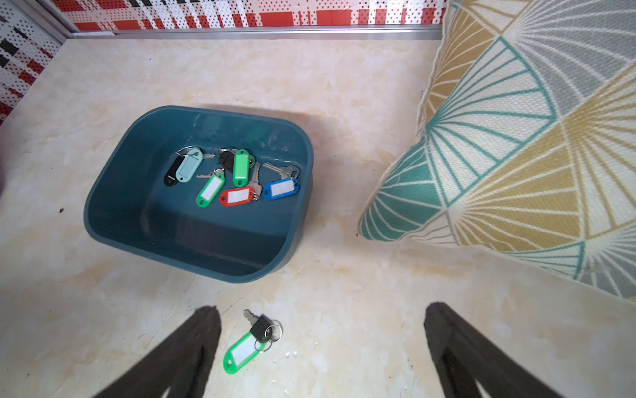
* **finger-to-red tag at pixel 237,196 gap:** 23 centimeters
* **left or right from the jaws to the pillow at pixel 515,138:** right
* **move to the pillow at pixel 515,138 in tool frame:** right by 12 centimeters; up by 6 centimeters; forward by 7 centimeters
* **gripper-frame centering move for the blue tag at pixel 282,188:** left by 5 centimeters; down by 3 centimeters
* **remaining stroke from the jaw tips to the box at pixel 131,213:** 18 centimeters
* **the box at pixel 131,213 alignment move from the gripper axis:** left by 25 centimeters; down by 6 centimeters
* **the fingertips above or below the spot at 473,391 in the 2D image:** above
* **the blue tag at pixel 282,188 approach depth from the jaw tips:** 20 centimeters
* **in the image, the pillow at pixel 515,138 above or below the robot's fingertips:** above
